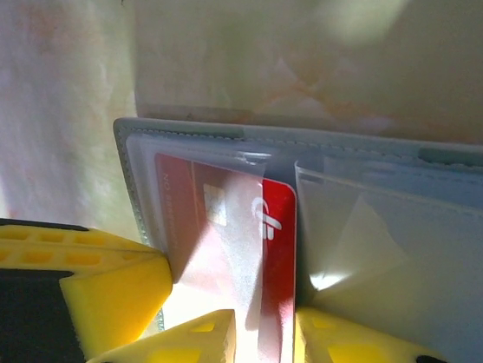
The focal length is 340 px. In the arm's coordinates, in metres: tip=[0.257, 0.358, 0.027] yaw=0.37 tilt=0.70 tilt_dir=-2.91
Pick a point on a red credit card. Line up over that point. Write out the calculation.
Red credit card: pixel (229, 219)
Where the gripper would land: (275, 313)
Error right in the image ≈ -0.016 m
Error up in the image ≈ 0.025 m
Image right, in the arm's axes = (cos(yaw), sin(yaw)) = (cos(0.37), sin(0.37)) = (0.932, 0.362)
Image up, in the arm's axes = (-sin(yaw), cos(yaw)) = (-0.362, 0.932)
Move = error right * image right + error up * image up = -0.016 * (0.932, 0.362) + 0.025 * (-0.362, 0.932) = (-0.024, 0.018) m
Target = tip + move = (0.257, 0.358) + (-0.024, 0.018) = (0.233, 0.376) m
Length of the move = sqrt((-0.024)^2 + 0.018^2) = 0.030 m
Lined up before moving (within 0.02 m)? 0.030 >= 0.02, so no
